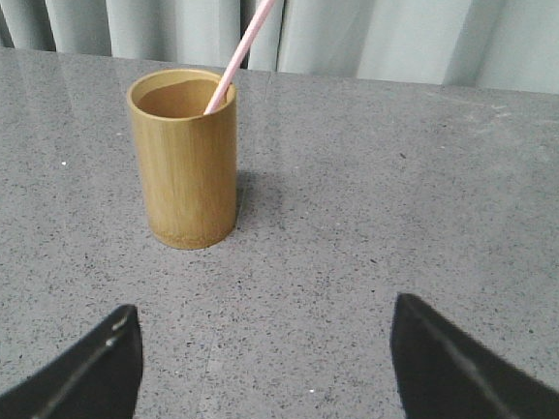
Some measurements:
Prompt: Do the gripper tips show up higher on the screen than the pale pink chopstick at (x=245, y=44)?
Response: No.

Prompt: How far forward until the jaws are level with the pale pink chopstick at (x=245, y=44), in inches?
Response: 10.8 inches.

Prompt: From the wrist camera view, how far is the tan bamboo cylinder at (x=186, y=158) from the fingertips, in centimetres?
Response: 24.3 centimetres.

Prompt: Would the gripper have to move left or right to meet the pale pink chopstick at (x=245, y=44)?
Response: Left.

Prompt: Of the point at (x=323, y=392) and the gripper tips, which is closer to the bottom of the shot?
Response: The point at (x=323, y=392).

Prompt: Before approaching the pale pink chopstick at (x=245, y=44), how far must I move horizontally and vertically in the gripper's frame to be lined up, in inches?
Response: Left: 0.7 inches; up: 2.3 inches.

